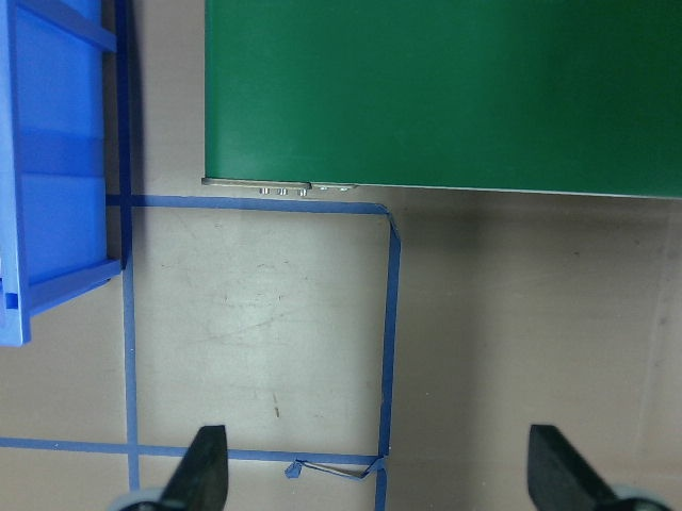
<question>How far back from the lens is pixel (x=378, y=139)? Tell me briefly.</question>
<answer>35.5 cm or so.</answer>
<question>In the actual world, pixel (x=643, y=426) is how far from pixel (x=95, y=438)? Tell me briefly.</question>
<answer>Best guess: 52.0 cm.</answer>
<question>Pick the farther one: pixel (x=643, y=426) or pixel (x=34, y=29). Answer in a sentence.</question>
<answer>It's pixel (x=643, y=426).</answer>
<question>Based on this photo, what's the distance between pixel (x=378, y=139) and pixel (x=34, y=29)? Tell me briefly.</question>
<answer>Around 23.9 cm.</answer>
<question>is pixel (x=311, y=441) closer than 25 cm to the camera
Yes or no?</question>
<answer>no</answer>
